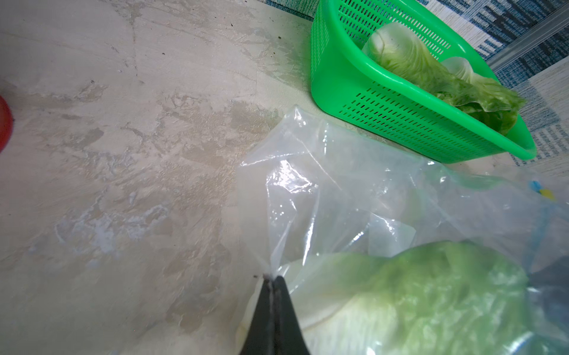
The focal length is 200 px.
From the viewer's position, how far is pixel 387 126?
284 millimetres

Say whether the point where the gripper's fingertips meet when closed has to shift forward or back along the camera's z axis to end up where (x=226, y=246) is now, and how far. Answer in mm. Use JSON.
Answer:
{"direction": "forward", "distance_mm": 70}

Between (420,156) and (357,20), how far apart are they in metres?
0.256

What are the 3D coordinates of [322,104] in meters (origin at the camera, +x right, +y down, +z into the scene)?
(0.064, -0.087, 0.272)

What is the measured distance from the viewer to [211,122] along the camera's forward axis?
0.205 metres

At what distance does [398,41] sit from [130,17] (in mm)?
348

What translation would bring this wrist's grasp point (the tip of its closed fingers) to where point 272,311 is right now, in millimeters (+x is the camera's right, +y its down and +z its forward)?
(-1, -3, -23)

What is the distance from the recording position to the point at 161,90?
7.79 inches

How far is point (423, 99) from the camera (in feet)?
0.678

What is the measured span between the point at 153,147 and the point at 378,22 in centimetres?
43.3

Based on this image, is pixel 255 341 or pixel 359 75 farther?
pixel 359 75

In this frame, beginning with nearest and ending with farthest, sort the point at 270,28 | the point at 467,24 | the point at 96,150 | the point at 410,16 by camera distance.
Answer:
1. the point at 96,150
2. the point at 270,28
3. the point at 410,16
4. the point at 467,24

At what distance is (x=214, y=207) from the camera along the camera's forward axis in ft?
0.571

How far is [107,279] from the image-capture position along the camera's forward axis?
13.0cm

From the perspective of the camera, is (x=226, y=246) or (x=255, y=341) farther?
(x=226, y=246)

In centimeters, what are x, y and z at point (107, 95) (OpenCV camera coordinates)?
(-14.8, -6.4, 17.6)

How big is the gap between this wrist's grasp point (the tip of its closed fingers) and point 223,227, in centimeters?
8.8

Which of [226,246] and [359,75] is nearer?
[226,246]

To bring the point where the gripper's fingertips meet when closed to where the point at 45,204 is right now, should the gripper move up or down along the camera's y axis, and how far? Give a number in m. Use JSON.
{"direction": "up", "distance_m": 0.030}

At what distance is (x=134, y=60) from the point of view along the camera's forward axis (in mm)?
200

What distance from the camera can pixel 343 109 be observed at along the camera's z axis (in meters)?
0.264

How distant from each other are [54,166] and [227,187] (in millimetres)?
123

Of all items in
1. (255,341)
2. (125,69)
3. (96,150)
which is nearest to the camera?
(255,341)

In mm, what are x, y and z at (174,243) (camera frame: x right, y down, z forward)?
(-77, 51, 152)

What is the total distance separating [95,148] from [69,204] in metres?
0.043

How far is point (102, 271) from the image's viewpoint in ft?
0.428

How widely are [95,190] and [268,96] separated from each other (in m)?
0.193
